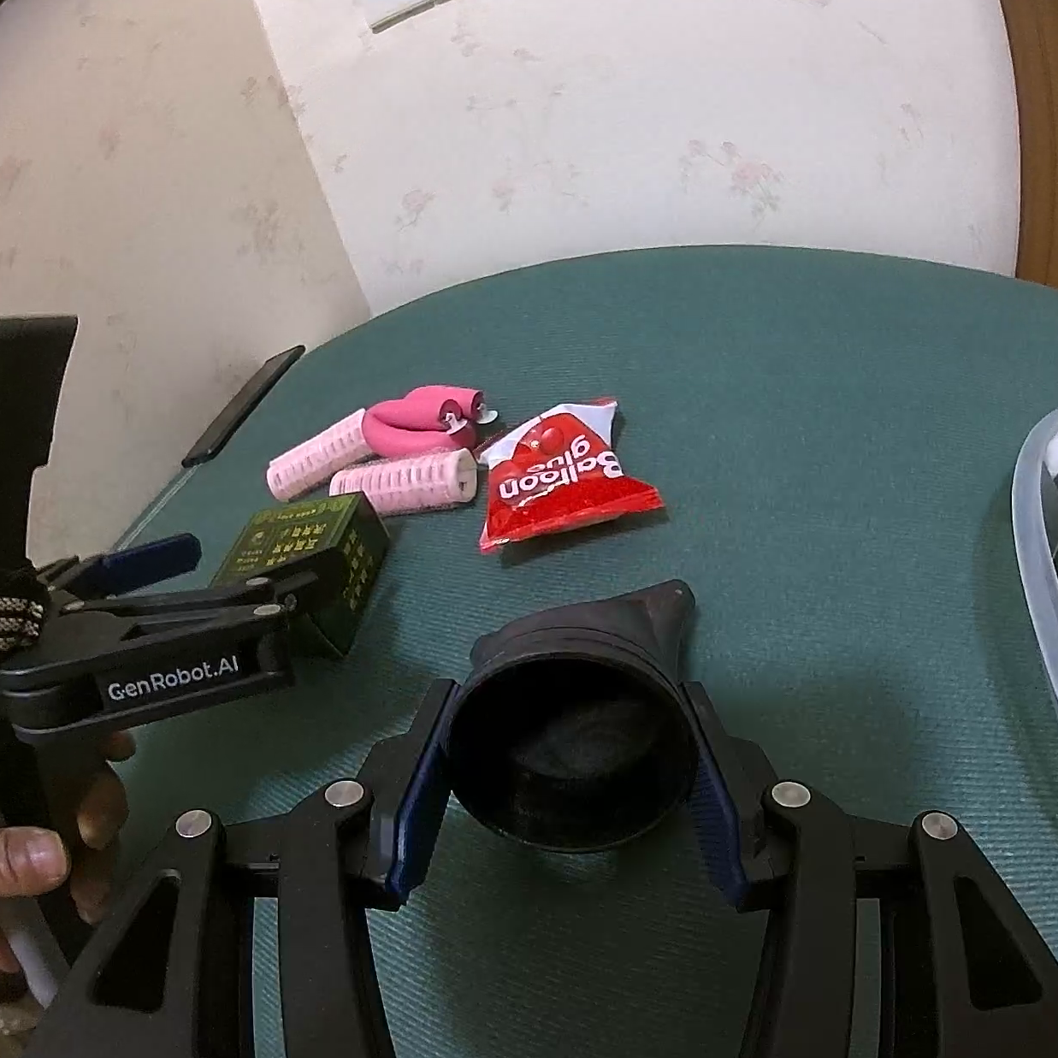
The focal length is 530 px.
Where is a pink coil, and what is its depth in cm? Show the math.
Pixel: (441, 479)
Edge pixels: (400, 458), (408, 511)
Size in the image = √((408 − 400)² + (511 − 458)²) = 54 px
Actual size ≈ 2.4 cm
Depth = focal length × actual size / size in the image = 530 × 2.4 / 54 = 23.6 cm
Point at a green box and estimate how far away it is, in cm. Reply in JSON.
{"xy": [341, 529], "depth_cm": 19.0}
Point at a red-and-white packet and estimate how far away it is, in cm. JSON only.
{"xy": [555, 475], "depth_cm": 19.1}
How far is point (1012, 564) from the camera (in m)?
0.135
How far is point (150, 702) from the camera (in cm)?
9.3
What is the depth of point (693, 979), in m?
0.093
